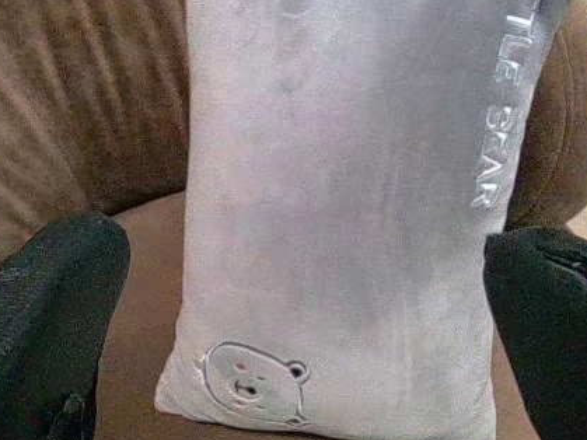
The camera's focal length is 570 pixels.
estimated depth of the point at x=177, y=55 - 63.5 centimeters.
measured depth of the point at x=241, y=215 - 40.6 centimeters.
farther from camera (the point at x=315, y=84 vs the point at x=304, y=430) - The point at x=304, y=430.
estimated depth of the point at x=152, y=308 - 59.3 centimeters.
